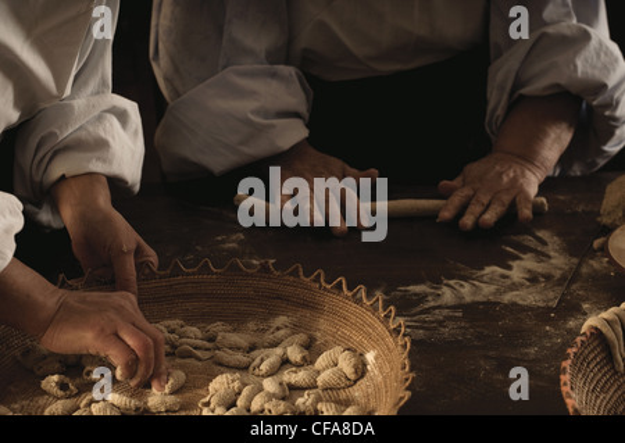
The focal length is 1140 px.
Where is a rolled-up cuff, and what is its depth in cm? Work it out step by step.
Pixel: (234, 121)
Opposite edges: (159, 154), (309, 88)
Apparent span = √((309 - 159)² + (154 - 88)²) = 164 px
Actual span ≈ 22.1 cm
Depth = focal length · actual span / apparent span = 1140 · 22.1 / 164 = 153.6 cm
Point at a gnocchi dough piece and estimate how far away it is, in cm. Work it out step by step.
Pixel: (334, 379)
Opposite edges: (317, 379), (353, 381)
Apparent span = √((353 - 317)² + (381 - 379)²) = 36 px
Actual span ≈ 3.6 cm
Depth = focal length · actual span / apparent span = 1140 · 3.6 / 36 = 114.0 cm
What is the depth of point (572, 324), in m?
1.236
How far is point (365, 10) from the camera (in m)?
1.558
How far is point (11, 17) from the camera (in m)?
1.167
